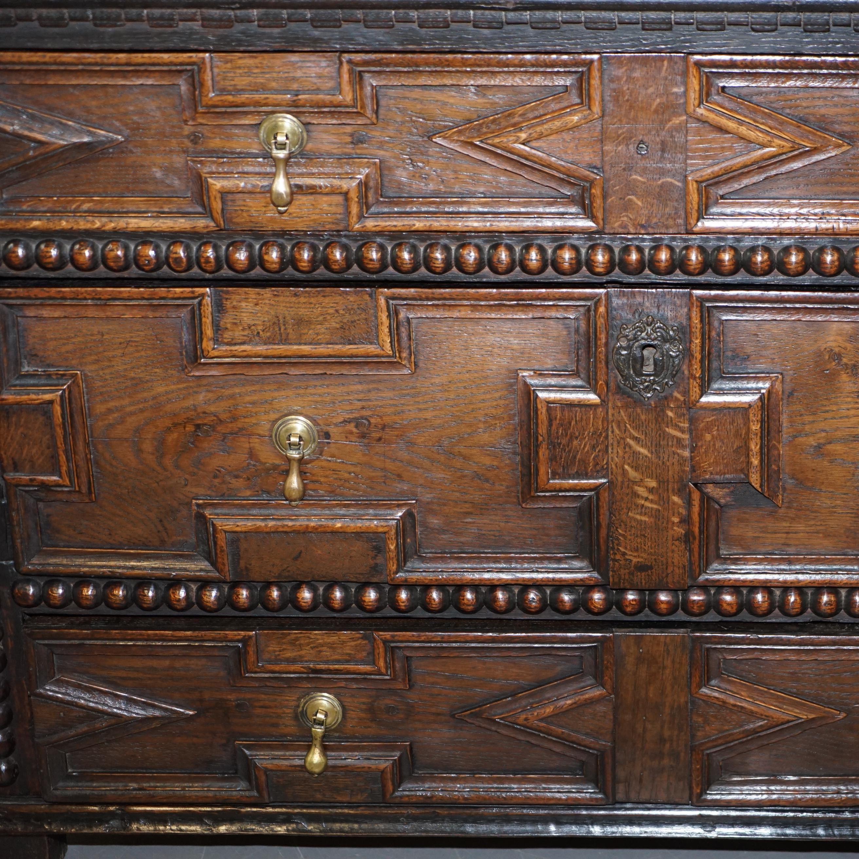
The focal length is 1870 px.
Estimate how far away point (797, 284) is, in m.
1.318
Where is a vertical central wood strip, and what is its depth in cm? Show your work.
Position in the image: (647, 457)
Edges: (647, 586), (649, 290)
Apparent size = √((649 − 647)² + (586 − 290)²) = 296 px
Actual size ≈ 21.5 cm
Distance = focal length × actual size / apparent size = 1870 × 21.5 / 296 = 135.8 cm
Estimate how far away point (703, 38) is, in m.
1.270
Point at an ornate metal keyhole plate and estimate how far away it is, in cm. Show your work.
Position in the image: (648, 356)
Edges: (646, 398), (649, 316)
Apparent size = √((649 − 646)² + (398 − 316)²) = 82 px
Actual size ≈ 5.9 cm
Distance = focal length × actual size / apparent size = 1870 × 5.9 / 82 = 134.5 cm
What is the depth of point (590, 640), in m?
1.397
